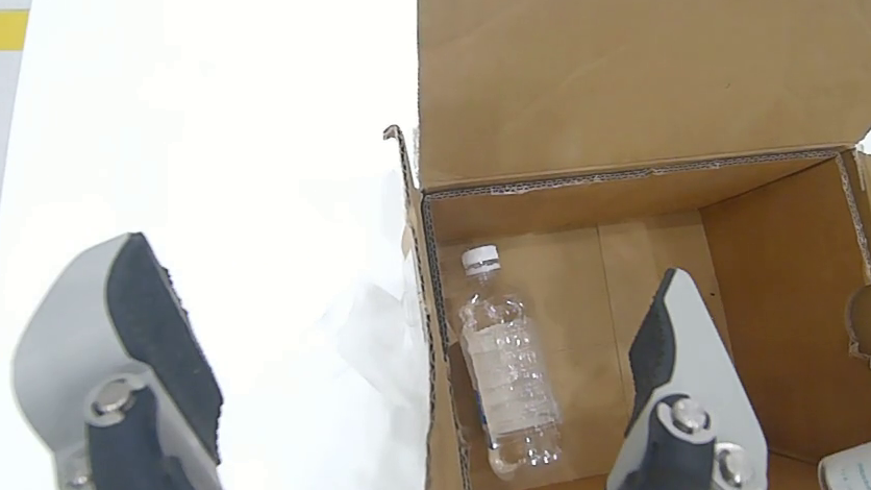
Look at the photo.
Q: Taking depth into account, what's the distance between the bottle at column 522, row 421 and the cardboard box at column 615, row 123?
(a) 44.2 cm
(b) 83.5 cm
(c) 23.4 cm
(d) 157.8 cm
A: (c) 23.4 cm
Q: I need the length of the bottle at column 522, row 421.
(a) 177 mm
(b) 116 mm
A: (a) 177 mm
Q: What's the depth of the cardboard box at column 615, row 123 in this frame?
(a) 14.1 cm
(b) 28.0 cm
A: (b) 28.0 cm
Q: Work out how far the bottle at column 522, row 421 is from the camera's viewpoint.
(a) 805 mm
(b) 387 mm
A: (b) 387 mm
